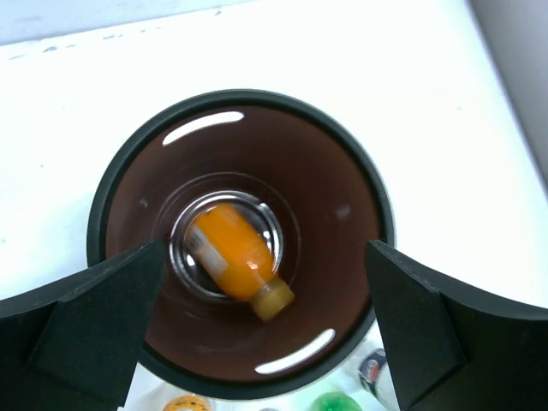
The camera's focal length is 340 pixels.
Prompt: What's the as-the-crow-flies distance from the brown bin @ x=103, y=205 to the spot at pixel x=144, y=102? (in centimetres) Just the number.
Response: 30.1

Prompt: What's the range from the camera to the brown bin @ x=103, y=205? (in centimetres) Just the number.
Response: 19.3

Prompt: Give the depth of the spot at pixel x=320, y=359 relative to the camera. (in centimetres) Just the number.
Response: 21.3

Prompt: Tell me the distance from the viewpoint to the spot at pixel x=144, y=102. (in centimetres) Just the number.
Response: 44.7

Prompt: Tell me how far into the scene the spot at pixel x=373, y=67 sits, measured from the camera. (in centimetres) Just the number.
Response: 52.9

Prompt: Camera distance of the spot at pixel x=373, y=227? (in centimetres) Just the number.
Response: 23.6

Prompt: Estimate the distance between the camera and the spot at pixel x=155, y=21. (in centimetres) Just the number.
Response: 46.7

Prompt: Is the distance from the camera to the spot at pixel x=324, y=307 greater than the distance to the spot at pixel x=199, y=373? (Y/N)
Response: Y

